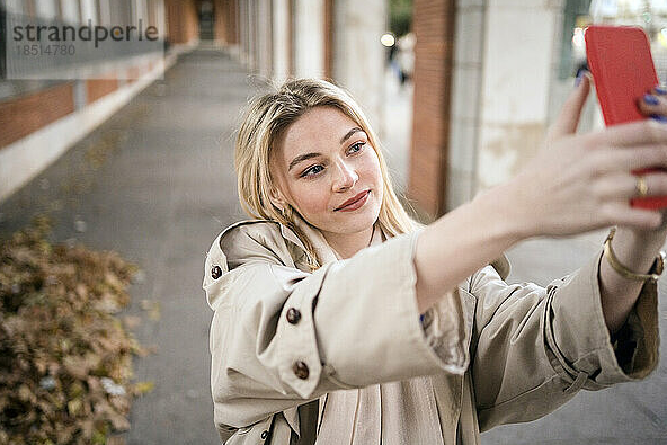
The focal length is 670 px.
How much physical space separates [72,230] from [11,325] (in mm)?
2557

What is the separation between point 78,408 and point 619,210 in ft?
11.2

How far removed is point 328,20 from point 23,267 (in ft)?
28.2

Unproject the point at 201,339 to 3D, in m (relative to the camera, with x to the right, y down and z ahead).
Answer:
(-0.88, 0.78, 4.50)

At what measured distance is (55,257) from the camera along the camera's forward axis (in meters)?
5.77

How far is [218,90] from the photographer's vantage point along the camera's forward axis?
21849mm

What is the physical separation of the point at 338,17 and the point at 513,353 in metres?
11.2

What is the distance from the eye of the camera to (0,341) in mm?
4153

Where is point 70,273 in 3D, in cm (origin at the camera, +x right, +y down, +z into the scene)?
(-209, 40, 533)

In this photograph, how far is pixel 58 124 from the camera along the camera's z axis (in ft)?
37.6

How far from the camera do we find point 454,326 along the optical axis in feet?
3.42

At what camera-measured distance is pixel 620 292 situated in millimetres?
1214

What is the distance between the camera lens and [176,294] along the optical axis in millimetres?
5252

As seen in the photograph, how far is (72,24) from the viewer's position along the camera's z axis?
42.4 feet

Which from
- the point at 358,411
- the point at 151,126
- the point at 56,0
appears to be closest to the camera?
the point at 358,411

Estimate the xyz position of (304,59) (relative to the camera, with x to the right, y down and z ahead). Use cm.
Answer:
(-69, -395, 1626)

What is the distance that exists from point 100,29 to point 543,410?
46.4 feet

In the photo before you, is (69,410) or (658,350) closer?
(658,350)

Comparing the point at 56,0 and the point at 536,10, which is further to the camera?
the point at 56,0

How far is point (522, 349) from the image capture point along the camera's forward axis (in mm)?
1450

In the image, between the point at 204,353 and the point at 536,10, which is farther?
the point at 536,10

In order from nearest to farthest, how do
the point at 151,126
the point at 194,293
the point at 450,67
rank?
the point at 194,293
the point at 450,67
the point at 151,126

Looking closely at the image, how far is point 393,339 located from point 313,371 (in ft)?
0.47
